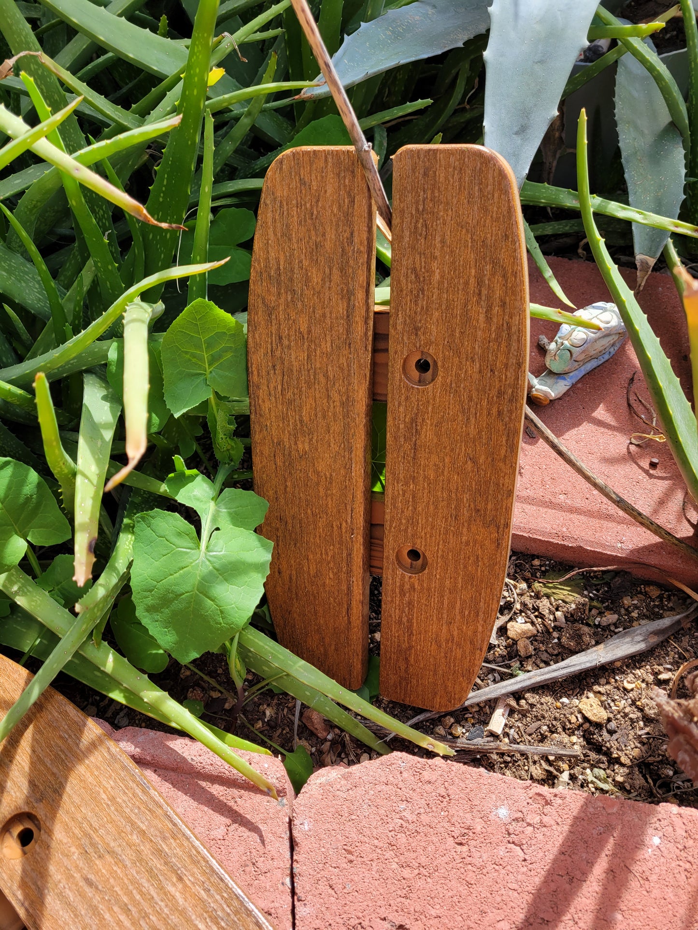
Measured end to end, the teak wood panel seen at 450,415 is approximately 28 centimetres.
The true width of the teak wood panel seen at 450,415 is 7 centimetres.
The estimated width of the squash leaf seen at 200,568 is 7 centimetres.
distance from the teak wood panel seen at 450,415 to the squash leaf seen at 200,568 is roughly 15 centimetres
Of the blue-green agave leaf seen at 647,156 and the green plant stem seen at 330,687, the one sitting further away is the blue-green agave leaf.
